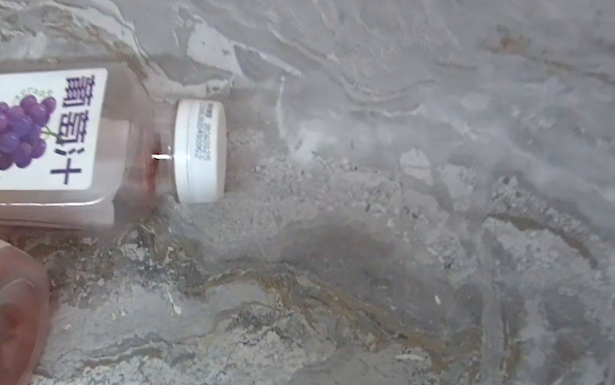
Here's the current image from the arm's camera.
[request] Is distance camera to the point at (500, 230) smaller than 10 cm? Reply YES or NO.
[reply] NO.
[request] How far is the grape-label bottle located at (14, 136) from the point at (288, 333)? Round it.
[reply] The point at (288, 333) lies at a distance from the grape-label bottle located at (14, 136) of about 14 cm.
[request] Which sits further from the lens, the point at (156, 4) or the grape-label bottle located at (14, 136)?
[reply] Of the grape-label bottle located at (14, 136) and the point at (156, 4), the camera is farther from the point at (156, 4).
[request] If I'm looking through this camera, how far away is the point at (478, 376)? Round it.
[reply] The image puts the point at (478, 376) at a depth of 20 cm.
